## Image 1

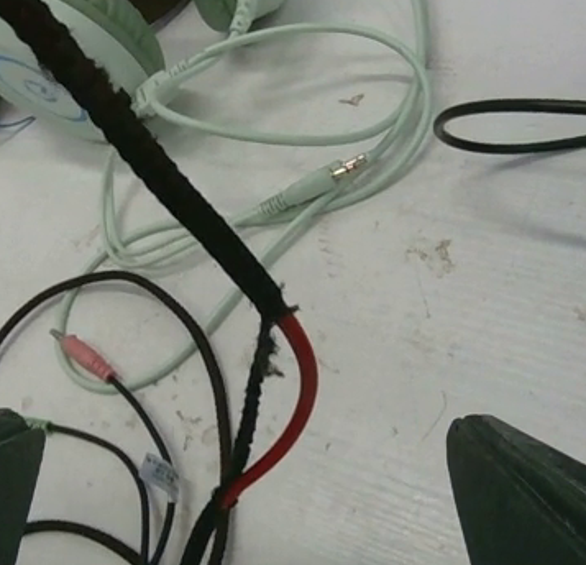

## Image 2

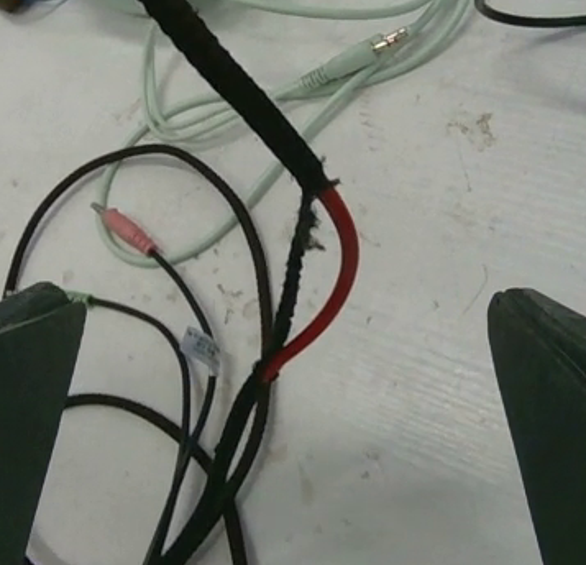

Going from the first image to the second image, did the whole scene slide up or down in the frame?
Up
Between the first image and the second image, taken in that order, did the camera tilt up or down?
Down
